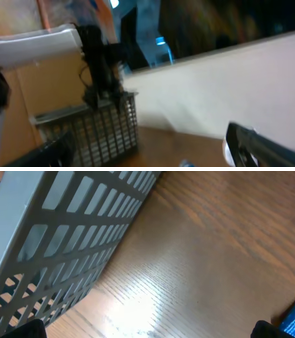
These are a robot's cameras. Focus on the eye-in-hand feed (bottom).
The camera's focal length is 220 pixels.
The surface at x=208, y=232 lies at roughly 12.8 in from the camera.
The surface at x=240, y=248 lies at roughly 12.5 in from the camera.
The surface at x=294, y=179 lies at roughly 11.5 in from the camera.
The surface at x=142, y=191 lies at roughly 10.8 in from the camera.
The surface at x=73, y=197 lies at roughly 5.1 in from the camera.
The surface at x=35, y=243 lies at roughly 4.8 in from the camera.
